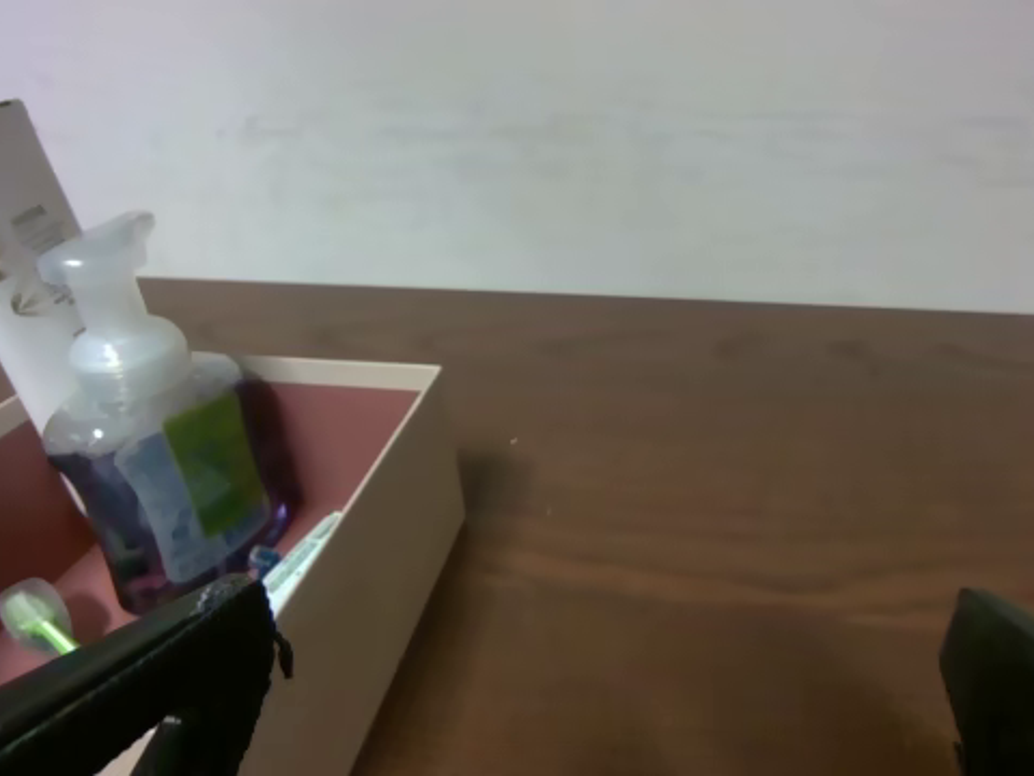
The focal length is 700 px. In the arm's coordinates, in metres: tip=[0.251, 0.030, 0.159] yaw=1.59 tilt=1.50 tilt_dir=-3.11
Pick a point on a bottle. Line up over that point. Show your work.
Bottle: at (143, 440)
Going straight down, the gripper lands: below the picture
Offset right in the picture ~ -0.187 m
Offset up in the picture ~ 0.163 m
Picture right, in the arm's axes = (cos(yaw), sin(yaw)) = (cos(1.59), sin(1.59)) = (-0.019, 1.000)
Picture up, in the arm's axes = (-sin(yaw), cos(yaw)) = (-1.000, -0.019)
Move = offset right * picture right + offset up * picture up = -0.187 * (-0.019, 1.000) + 0.163 * (-1.000, -0.019) = (-0.159, -0.190) m
Target = tip + move = (0.251, 0.030) + (-0.159, -0.190) = (0.092, -0.160) m
Length of the move = sqrt((-0.159)**2 + (-0.190)**2) = 0.248 m
Lined up to begin with (within 0.02 m)? 0.248 >= 0.02, so no
